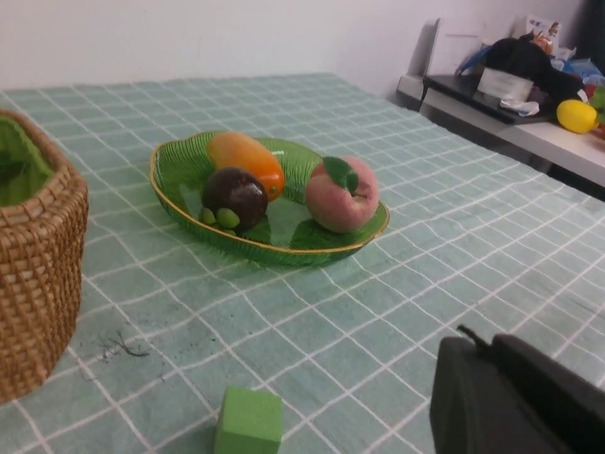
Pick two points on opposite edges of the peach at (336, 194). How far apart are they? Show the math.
Physical size ≈ 7.4 cm
Endpoints: (305, 194), (378, 194)
Apparent size = 378 - 305 = 73 px
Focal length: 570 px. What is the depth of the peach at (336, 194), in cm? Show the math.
Depth = focal length · physical size / apparent size = 570 · 7.4 / 73 = 57.8 cm
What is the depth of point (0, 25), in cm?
73.8
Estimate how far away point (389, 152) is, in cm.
94.7
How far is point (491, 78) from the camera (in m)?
1.420
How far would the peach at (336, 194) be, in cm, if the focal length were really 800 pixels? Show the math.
Depth = focal length · physical size / apparent size = 800 · 7.4 / 73 = 81.1 cm
